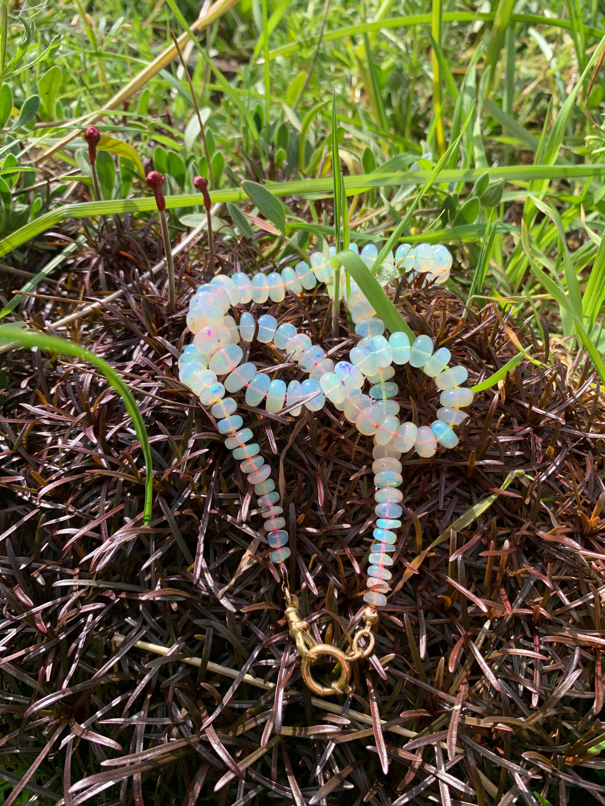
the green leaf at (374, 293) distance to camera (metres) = 0.238
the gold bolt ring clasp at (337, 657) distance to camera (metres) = 0.211
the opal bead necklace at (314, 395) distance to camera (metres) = 0.239
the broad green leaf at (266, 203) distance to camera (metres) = 0.263
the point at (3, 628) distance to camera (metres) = 0.235
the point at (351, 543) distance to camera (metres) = 0.238
